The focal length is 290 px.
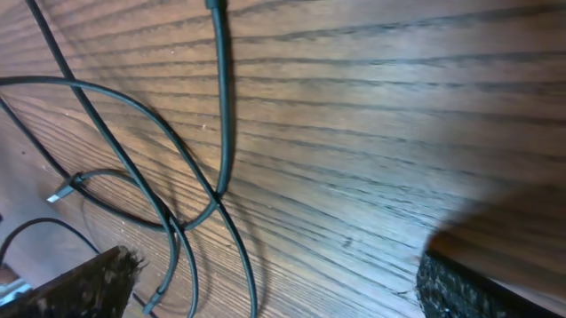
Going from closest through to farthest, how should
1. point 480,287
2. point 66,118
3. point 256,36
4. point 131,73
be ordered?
1. point 480,287
2. point 256,36
3. point 131,73
4. point 66,118

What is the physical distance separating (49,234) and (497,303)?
436 mm

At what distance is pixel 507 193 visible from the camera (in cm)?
7.9

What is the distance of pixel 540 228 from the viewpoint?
0.08 meters

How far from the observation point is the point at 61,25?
160mm

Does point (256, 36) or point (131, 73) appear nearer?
point (256, 36)

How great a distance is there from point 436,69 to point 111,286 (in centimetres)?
10.8

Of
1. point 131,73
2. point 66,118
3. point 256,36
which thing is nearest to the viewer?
point 256,36

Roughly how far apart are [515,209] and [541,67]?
37 mm

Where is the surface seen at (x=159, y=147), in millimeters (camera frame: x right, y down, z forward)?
(-67, -6, 155)

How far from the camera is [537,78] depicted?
0.07 meters

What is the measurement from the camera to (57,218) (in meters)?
0.30

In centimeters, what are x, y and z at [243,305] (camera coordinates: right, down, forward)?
(-2.3, 8.7, 17.0)

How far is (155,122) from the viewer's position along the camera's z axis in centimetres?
14.4

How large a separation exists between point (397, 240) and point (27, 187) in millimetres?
394

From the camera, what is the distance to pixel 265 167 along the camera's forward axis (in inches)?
4.75

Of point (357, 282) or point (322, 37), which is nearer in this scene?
point (322, 37)

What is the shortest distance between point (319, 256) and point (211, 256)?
7.5 cm

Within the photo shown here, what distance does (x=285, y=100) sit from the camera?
0.10 m

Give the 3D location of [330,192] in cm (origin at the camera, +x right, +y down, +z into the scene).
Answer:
(1.8, 1.2, 10.8)

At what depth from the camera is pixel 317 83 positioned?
9.5 centimetres

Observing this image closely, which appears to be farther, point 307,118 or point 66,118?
point 66,118

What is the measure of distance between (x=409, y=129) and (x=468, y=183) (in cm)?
2.3
